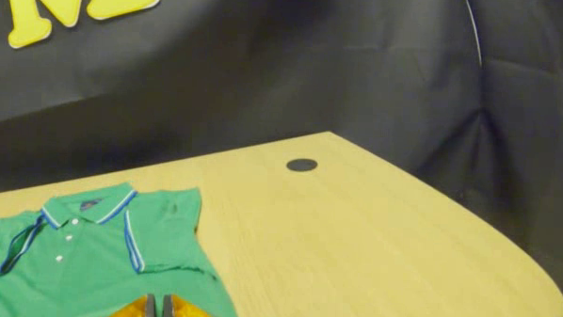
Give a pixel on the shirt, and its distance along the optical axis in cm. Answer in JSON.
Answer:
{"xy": [67, 274], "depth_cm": 25.6}

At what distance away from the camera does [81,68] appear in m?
0.46

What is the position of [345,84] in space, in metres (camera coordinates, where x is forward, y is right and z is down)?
(0.639, 0.152, -0.179)

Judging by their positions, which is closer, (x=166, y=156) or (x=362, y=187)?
(x=362, y=187)

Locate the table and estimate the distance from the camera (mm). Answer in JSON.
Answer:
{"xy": [389, 291], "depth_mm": 262}

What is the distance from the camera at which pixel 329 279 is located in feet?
0.93

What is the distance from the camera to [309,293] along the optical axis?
267 mm

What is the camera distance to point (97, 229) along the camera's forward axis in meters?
0.34

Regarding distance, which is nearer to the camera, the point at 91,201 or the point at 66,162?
the point at 91,201

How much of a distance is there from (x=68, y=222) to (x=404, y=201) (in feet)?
1.62

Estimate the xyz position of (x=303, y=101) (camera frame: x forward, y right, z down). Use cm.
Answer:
(64.1, 5.3, -13.7)

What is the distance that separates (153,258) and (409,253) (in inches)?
11.51

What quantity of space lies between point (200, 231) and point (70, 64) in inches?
17.65

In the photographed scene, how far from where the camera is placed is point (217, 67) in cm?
55.9

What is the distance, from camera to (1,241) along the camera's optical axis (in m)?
0.28

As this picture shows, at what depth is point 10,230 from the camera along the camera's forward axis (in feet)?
1.00

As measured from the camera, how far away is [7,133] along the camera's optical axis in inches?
17.19

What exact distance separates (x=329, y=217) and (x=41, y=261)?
377mm

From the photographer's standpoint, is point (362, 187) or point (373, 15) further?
point (373, 15)
